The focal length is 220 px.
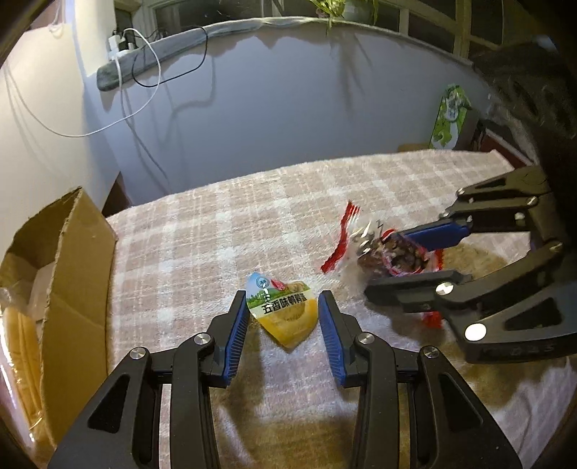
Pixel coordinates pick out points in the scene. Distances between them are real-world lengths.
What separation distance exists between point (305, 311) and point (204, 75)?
1.855 ft

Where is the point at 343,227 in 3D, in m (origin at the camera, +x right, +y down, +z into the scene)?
(0.034, -0.007, 0.127)

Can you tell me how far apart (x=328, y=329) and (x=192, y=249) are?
11.5 centimetres

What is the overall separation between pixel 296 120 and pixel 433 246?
57.1cm

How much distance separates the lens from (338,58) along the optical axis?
1.443 feet

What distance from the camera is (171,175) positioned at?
59.1 centimetres

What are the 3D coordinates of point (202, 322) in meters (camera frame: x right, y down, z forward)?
(-0.050, 0.051, 0.123)

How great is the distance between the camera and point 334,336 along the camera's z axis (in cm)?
8.4

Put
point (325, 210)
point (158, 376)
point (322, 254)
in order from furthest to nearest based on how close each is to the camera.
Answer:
point (325, 210) → point (322, 254) → point (158, 376)

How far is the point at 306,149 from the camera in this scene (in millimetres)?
655

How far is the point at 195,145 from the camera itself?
1.788ft

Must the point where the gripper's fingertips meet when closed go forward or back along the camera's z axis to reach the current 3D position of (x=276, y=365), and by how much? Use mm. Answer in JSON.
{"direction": "back", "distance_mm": 23}

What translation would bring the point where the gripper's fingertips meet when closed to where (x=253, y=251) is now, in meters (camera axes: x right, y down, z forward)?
(-0.021, -0.027, 0.024)

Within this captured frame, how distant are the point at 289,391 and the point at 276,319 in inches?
1.69

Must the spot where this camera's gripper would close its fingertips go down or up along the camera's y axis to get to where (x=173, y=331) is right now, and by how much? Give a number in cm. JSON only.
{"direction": "down", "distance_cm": 2.3}

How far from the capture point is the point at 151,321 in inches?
4.80

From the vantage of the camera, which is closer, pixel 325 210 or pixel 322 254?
pixel 322 254

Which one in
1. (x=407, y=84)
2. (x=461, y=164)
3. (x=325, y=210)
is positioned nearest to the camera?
(x=325, y=210)

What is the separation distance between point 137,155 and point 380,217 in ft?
2.100

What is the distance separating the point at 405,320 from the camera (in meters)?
0.117

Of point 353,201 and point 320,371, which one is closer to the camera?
point 320,371

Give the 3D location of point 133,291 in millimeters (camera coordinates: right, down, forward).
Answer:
(-113, 39, 135)

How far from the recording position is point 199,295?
13.5cm

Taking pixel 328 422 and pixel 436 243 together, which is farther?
pixel 436 243

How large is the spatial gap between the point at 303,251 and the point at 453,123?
0.850m

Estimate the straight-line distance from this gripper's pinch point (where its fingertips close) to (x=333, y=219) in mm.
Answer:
75

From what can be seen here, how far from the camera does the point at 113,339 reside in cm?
11.1
